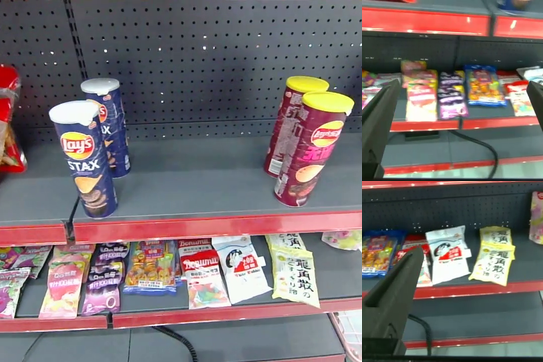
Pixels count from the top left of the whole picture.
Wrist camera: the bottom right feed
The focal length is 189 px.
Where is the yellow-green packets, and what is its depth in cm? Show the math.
Location: (494, 259)
Edges: (477, 259), (510, 266)
Apparent span = √((510 - 477)² + (266 - 259)²) = 34 px
True span ≈ 12.4 cm
Depth = focal length × true span / apparent span = 189 × 12.4 / 34 = 68.9 cm
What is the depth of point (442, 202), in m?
0.750
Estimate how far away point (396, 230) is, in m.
0.817
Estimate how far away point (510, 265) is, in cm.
72.0
